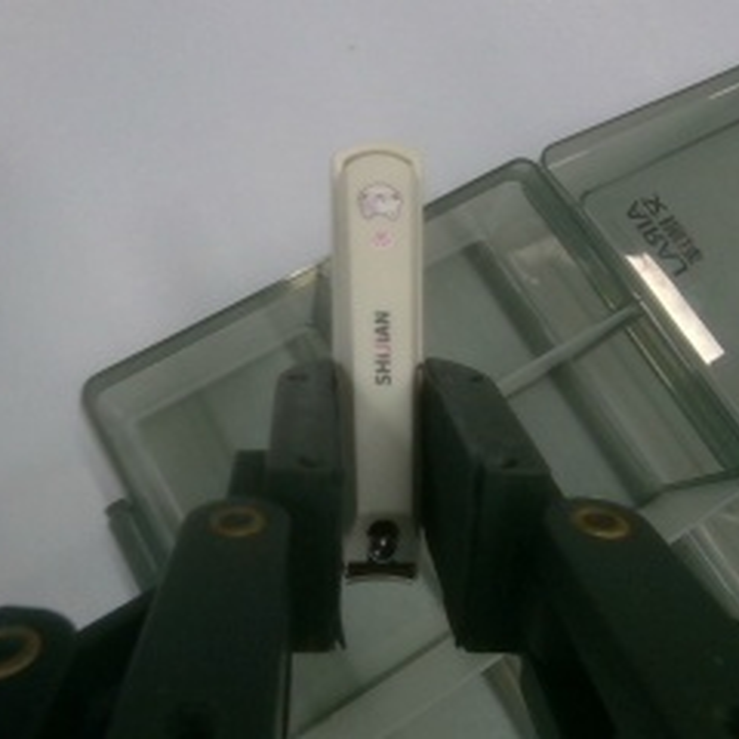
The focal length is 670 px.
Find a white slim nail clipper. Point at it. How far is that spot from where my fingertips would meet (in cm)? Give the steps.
Where the fingertips would meet: at (368, 408), depth ≈ 11.2 cm
White slim nail clipper: at (377, 170), depth ≈ 9.0 cm
Forward = object depth - fingertip depth = 9.0 - 11.2 = -2.2 cm
Right of the fingertips ≈ -0.1 cm
Down from the fingertips ≈ -3.3 cm
Distance = sqrt(forward^2 + right^2 + down^2) = sqrt((-2.2)^2 + (-0.1)^2 + (-3.3)^2) = 4.0 cm
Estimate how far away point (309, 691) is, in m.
0.174
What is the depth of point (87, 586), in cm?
18.0
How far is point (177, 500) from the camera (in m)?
0.187
